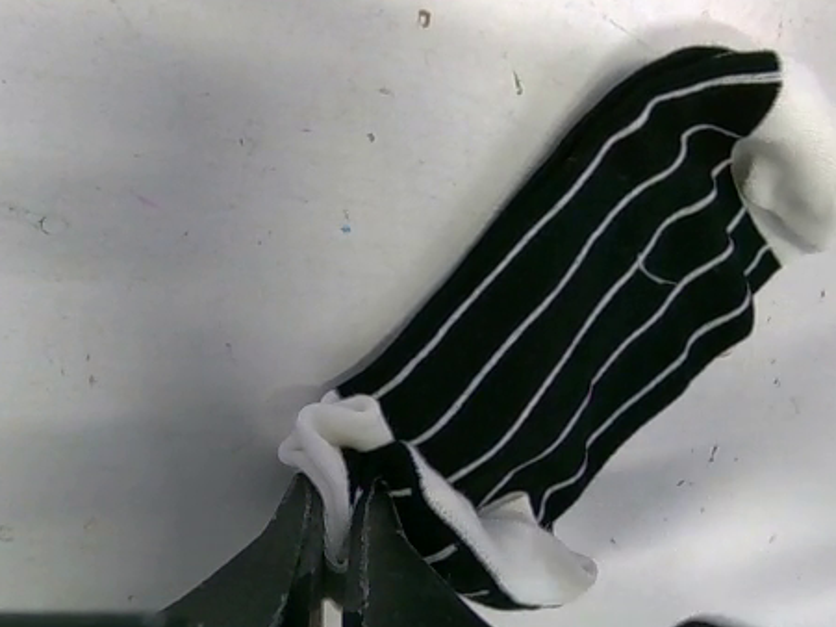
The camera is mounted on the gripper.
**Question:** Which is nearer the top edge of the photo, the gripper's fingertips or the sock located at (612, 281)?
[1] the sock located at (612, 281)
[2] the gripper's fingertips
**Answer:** [1] the sock located at (612, 281)

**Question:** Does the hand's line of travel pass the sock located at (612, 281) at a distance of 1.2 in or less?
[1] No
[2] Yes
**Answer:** [1] No

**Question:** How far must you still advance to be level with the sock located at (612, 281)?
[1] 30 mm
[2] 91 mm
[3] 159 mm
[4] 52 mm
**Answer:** [4] 52 mm

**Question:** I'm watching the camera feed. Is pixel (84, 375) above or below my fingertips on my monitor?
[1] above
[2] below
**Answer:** [1] above

